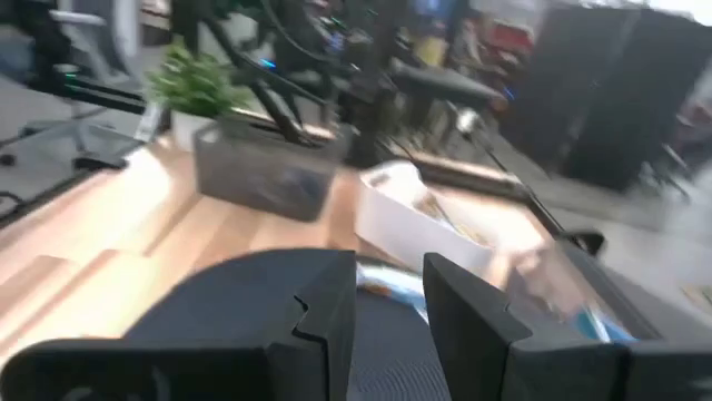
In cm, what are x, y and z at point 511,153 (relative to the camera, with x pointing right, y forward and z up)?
(174.0, 408.2, 56.3)

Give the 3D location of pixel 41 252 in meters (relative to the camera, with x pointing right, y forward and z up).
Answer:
(-0.300, 0.341, -0.047)

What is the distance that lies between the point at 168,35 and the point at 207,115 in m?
0.171

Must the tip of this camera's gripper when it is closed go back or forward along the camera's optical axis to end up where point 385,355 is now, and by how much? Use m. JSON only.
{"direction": "forward", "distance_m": 0.223}

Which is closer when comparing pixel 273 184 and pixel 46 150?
pixel 273 184

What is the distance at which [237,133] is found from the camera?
58.4 cm

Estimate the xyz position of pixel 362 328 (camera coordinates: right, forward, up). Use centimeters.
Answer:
(0.5, 35.3, -12.2)

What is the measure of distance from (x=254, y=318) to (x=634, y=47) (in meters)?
3.986

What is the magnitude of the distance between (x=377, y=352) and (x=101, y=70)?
2092mm

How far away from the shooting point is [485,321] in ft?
0.216

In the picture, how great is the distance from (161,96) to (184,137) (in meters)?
0.069

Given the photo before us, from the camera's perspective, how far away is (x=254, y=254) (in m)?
0.411

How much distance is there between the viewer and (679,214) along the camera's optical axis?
151.89 inches

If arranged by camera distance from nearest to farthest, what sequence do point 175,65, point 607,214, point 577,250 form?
point 577,250 < point 175,65 < point 607,214

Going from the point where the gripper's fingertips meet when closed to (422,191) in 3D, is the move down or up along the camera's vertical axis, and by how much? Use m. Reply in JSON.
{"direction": "up", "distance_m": 0.037}

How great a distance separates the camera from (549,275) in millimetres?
444

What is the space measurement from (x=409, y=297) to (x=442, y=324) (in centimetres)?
31.6

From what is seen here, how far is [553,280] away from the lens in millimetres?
442

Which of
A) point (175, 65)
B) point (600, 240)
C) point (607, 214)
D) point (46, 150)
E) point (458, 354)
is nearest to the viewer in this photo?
point (458, 354)

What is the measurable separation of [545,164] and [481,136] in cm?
86.4

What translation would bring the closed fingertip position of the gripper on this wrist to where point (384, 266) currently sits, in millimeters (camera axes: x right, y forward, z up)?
(22, 325, -58)

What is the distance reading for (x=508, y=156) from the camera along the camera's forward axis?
399.8cm

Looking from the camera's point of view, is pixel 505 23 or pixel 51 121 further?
pixel 505 23

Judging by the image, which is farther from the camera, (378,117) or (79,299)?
(378,117)

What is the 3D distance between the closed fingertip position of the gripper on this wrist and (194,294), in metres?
0.292

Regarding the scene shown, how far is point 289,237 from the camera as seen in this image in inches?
18.06

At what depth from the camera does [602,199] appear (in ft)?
12.059
